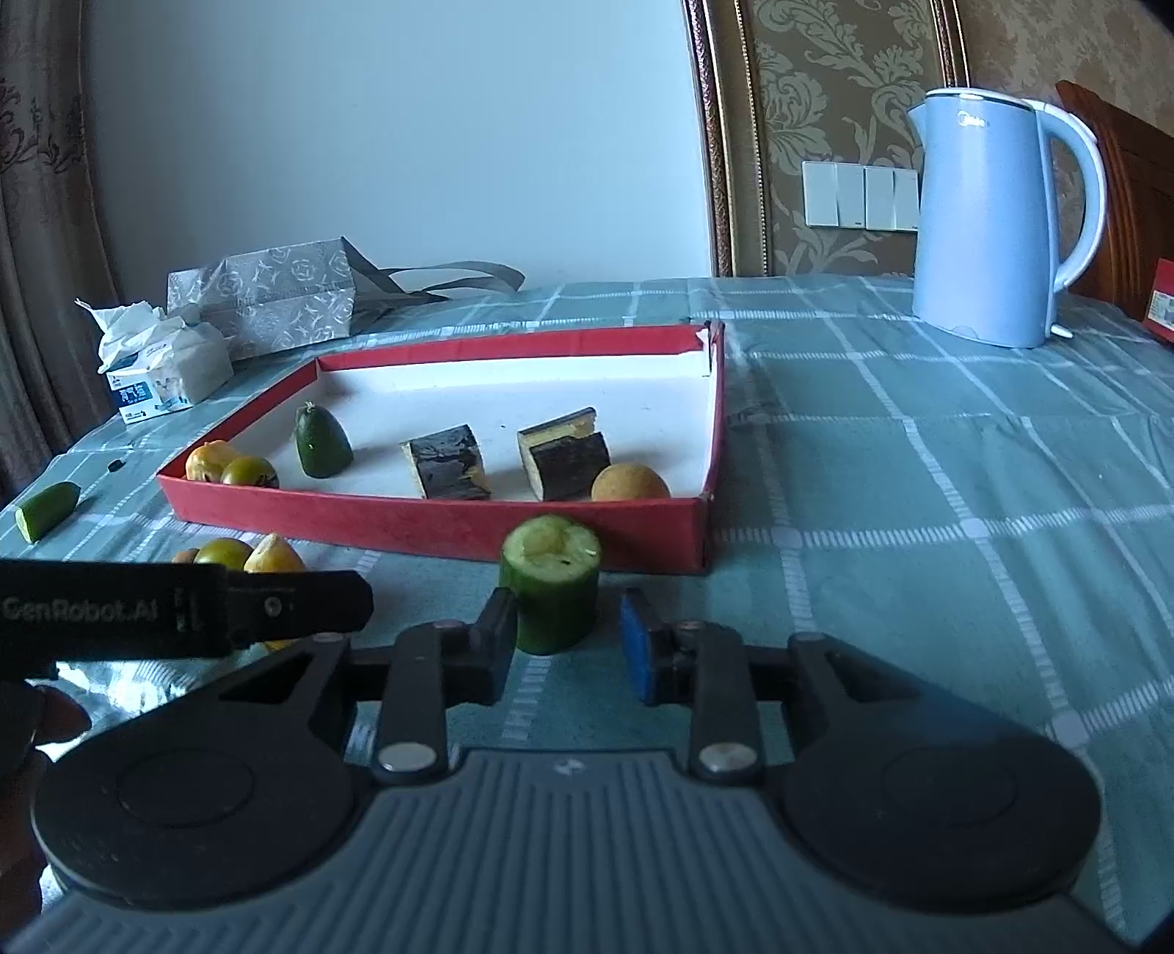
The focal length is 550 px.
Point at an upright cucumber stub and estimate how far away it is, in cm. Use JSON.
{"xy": [552, 584], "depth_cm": 14.8}
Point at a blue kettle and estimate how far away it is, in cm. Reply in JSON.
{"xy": [991, 221], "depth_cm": 32.8}
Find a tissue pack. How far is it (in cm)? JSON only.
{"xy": [166, 368], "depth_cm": 45.6}
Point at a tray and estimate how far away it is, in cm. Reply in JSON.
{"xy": [441, 525], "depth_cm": 21.1}
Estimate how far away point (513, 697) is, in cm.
15.9
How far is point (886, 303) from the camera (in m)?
0.471
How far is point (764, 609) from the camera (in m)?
0.178
